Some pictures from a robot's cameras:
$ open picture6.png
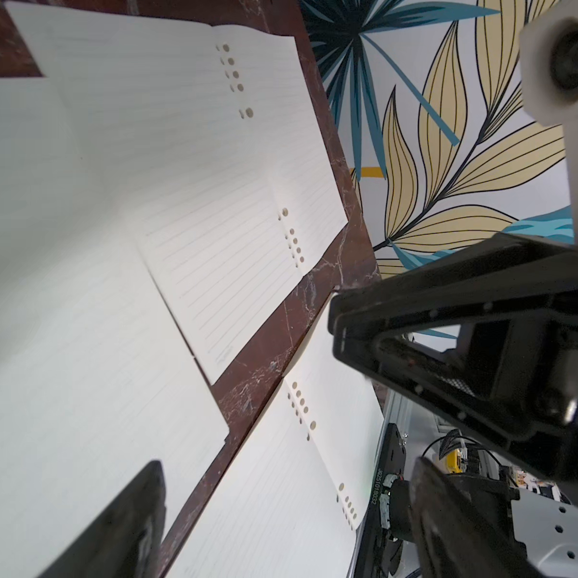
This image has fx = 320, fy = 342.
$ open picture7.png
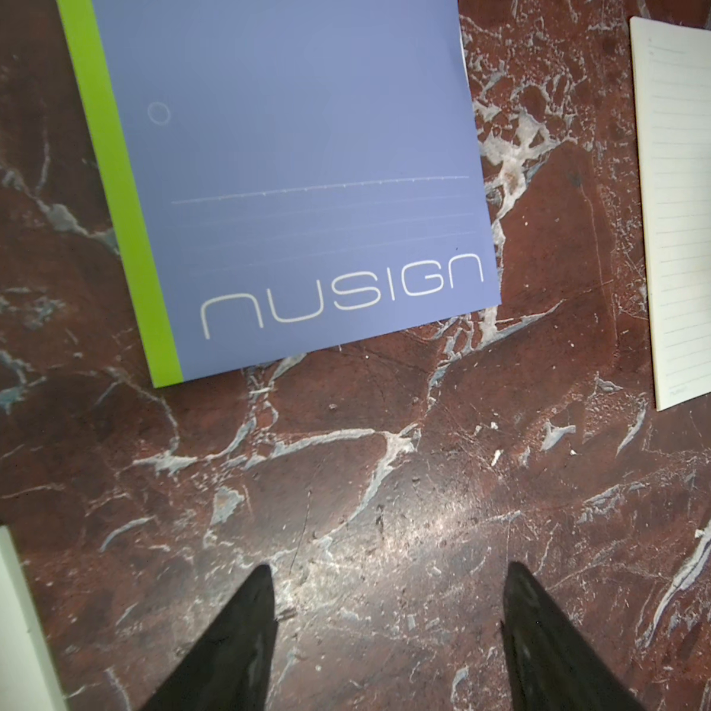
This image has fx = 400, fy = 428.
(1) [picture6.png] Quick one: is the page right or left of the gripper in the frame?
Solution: Left.
